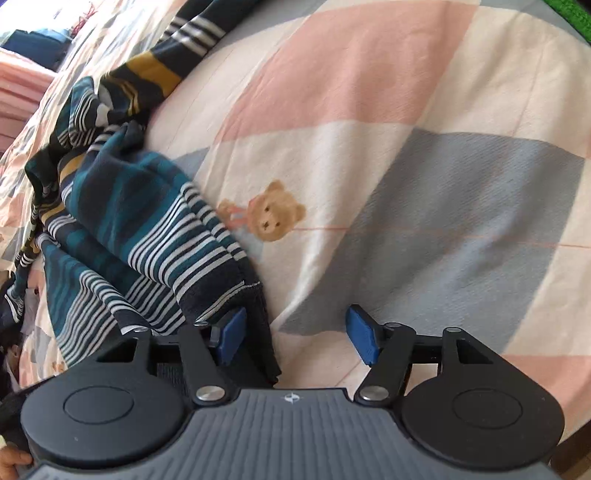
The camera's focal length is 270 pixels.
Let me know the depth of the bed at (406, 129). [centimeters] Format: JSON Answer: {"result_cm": 12.9}
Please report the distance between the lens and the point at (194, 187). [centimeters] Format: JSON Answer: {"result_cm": 17.9}
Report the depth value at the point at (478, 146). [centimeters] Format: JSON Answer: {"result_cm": 11.6}
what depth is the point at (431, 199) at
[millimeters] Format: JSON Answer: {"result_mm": 124}
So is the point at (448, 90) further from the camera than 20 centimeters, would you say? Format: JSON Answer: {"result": false}
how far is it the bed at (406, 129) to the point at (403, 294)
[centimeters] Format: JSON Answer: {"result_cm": 8.7}
